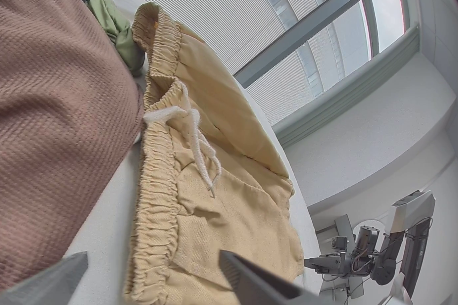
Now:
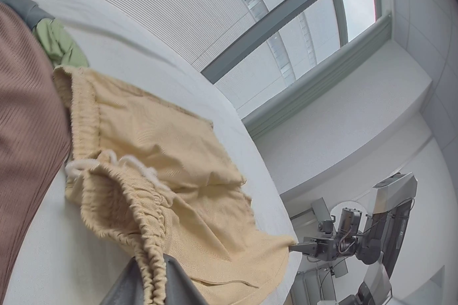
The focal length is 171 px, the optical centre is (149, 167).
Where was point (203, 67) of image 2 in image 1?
[232, 72]
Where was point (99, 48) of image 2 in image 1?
hidden
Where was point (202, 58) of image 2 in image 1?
[231, 63]
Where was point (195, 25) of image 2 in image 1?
[226, 30]
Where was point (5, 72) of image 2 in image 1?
[62, 30]
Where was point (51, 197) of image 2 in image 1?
[112, 195]
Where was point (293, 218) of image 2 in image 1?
[318, 232]
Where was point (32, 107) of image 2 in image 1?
[97, 73]
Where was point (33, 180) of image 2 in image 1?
[97, 167]
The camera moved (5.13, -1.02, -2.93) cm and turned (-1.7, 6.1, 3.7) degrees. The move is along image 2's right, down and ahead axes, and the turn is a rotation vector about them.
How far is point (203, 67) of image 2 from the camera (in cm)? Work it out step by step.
Match in image 1: (232, 72)
Lens distortion: too large to triangulate
Depth by eye ≈ 133.7 cm
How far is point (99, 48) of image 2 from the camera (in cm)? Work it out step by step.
Match in image 1: hidden, so can't triangulate
Depth by eye ≈ 32.4 cm
